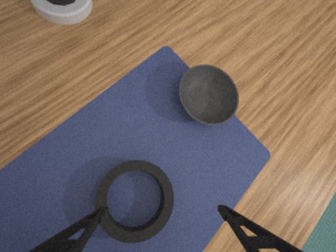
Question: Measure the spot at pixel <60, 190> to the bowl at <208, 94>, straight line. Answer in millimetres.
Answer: 267 mm

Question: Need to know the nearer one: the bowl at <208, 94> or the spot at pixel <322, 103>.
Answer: The bowl at <208, 94> is nearer.

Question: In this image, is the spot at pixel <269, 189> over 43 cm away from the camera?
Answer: No

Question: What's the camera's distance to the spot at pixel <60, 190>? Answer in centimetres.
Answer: Estimated at 26.0 cm.

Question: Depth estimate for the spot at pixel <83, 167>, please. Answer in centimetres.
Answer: Somewhere near 27.3 cm.

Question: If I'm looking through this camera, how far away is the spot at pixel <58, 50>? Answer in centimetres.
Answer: Around 30.2 cm.

